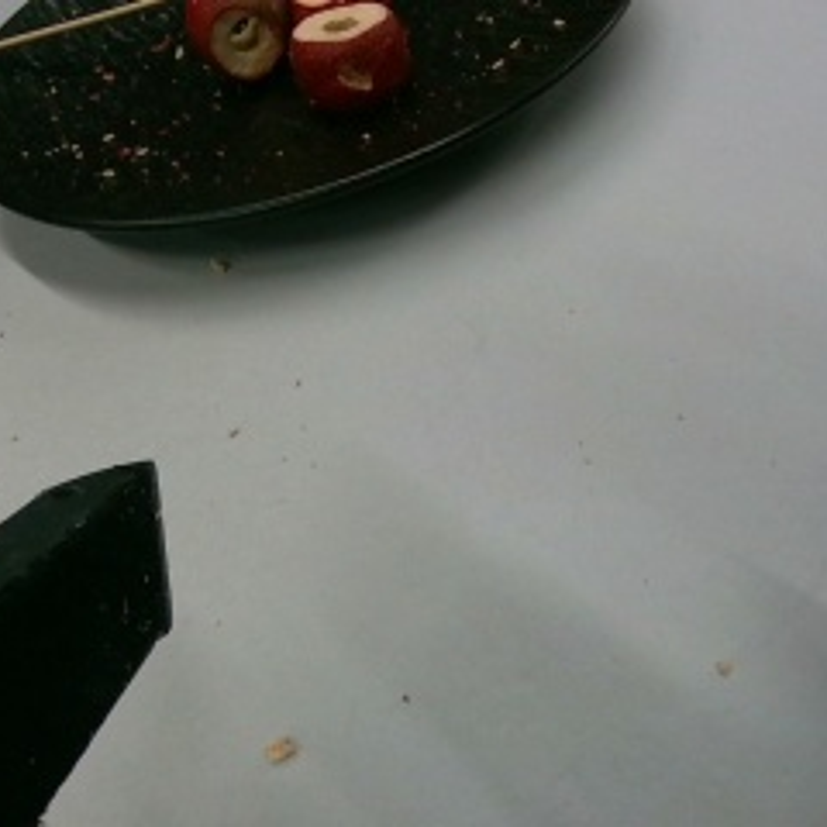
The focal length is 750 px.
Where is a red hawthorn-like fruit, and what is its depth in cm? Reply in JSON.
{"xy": [346, 43], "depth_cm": 18.7}
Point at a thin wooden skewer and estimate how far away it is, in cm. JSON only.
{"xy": [12, 43], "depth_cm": 24.1}
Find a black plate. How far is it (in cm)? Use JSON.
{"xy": [115, 139], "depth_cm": 21.2}
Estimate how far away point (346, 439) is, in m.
0.150
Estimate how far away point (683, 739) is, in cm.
10.7
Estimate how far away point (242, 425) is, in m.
0.157
